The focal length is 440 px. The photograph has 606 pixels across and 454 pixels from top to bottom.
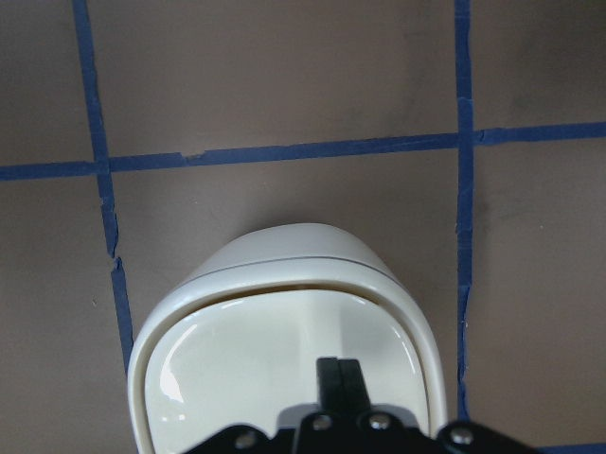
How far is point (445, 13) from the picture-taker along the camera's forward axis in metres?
0.275

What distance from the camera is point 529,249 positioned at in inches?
11.88

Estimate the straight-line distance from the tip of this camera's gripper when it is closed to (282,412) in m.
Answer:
0.031

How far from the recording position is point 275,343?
0.557 ft

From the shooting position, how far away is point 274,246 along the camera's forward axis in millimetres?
217

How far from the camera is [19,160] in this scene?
29.3cm

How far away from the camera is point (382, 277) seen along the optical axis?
0.173m

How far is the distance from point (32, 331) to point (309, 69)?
0.270m

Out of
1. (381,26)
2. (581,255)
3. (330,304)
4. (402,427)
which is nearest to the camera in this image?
(402,427)

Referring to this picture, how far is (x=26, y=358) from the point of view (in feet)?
1.049

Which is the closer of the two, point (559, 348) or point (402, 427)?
point (402, 427)

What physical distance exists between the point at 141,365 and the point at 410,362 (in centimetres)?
10.7

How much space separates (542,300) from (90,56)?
34.6 centimetres

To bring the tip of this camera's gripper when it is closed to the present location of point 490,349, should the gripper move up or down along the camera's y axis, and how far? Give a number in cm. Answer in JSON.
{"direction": "down", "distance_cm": 3.1}

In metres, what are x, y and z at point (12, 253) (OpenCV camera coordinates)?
(-0.207, 0.020, 0.305)

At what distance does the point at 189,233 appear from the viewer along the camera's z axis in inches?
11.89

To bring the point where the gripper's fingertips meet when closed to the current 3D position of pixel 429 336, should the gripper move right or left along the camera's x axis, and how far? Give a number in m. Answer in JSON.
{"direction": "right", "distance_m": 0.037}

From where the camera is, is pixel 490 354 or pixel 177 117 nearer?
pixel 177 117

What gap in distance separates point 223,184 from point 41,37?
14.8 cm

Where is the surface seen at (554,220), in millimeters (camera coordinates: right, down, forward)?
(168, -2, 298)

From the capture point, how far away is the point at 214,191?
296 mm

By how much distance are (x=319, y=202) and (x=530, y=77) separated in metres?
0.159

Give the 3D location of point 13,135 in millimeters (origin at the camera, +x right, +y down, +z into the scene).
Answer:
(-196, -59, 289)

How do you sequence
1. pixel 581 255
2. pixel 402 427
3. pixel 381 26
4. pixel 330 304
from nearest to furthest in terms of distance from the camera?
1. pixel 402 427
2. pixel 330 304
3. pixel 381 26
4. pixel 581 255

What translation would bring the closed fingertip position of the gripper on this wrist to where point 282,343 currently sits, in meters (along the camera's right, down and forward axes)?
(-0.021, -0.014, 0.010)

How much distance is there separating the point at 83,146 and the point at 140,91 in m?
0.053

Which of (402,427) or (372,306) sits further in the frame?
(372,306)
